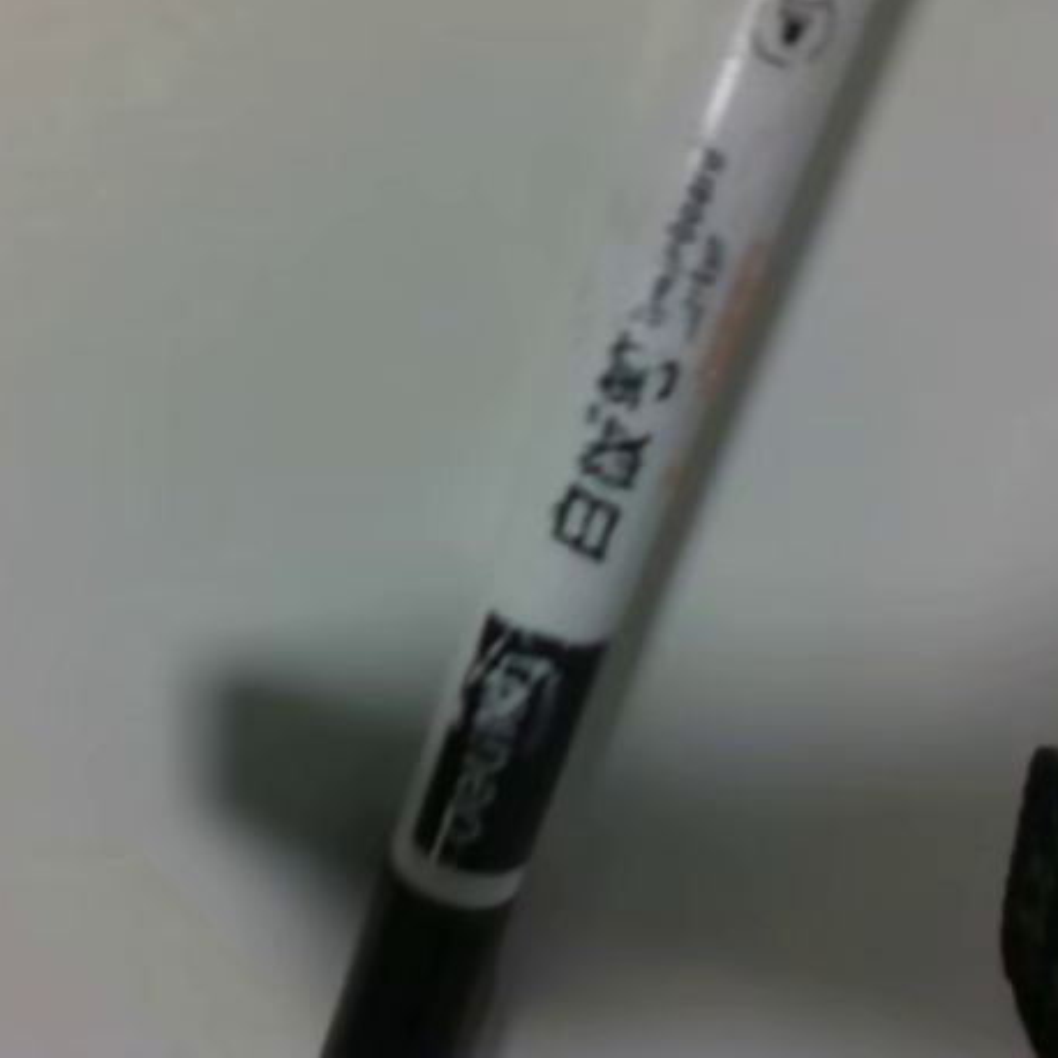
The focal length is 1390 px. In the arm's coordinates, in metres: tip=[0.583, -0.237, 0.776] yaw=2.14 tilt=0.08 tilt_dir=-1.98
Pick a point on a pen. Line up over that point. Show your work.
Pen: at (680, 278)
Where the gripper would land: (470, 743)
Error right in the picture ≈ 0.019 m
Error up in the picture ≈ 0.048 m
Picture right, in the arm's axes = (cos(yaw), sin(yaw)) = (cos(2.14), sin(2.14)) = (-0.539, 0.842)
Picture up, in the arm's axes = (-sin(yaw), cos(yaw)) = (-0.842, -0.539)
Move = error right * picture right + error up * picture up = 0.019 * (-0.539, 0.842) + 0.048 * (-0.842, -0.539) = (-0.051, -0.010) m
Goal = tip + move = (0.583, -0.237) + (-0.051, -0.010) = (0.532, -0.247) m
Length of the move = sqrt((-0.051)^2 + (-0.010)^2) = 0.052 m
Lined up before the move (within 0.02 m)? 0.052 >= 0.02, so no
